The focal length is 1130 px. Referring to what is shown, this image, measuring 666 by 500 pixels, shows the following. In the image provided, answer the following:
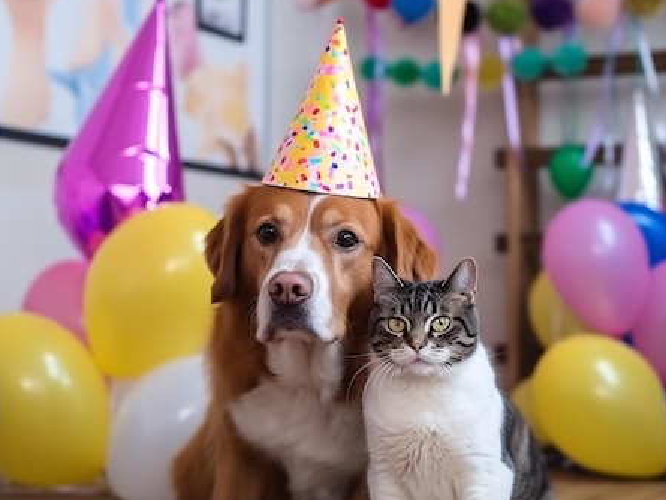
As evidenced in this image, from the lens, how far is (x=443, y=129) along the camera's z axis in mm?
4255

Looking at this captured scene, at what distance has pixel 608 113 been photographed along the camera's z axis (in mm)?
3908

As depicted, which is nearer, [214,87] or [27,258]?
[27,258]

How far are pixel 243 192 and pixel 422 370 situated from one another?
0.48m

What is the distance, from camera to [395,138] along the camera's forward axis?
14.2 feet

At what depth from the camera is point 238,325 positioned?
1885 millimetres

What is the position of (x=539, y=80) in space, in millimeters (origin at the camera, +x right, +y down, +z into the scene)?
(724, -595, 3971)

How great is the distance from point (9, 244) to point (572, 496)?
1648 mm

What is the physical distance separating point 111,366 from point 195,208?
425 mm

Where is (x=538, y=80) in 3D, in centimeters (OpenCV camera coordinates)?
(71, -59, 395)

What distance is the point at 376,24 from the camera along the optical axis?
4.18 metres

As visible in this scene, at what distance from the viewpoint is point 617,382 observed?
2.95 m

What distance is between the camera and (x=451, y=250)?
4200 mm

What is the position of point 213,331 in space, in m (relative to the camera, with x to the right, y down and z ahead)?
(-0.21, 0.14, 1.97)

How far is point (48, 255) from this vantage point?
3.26 meters

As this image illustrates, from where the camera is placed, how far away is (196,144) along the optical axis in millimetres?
3808

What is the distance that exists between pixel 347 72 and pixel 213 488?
0.76 m

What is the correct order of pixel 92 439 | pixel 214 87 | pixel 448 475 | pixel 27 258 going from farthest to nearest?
pixel 214 87 > pixel 27 258 > pixel 92 439 > pixel 448 475

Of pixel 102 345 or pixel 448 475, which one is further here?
pixel 102 345

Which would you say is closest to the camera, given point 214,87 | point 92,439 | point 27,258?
point 92,439

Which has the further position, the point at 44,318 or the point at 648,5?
the point at 648,5

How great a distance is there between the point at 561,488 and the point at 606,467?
0.67ft

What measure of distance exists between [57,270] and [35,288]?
8 centimetres
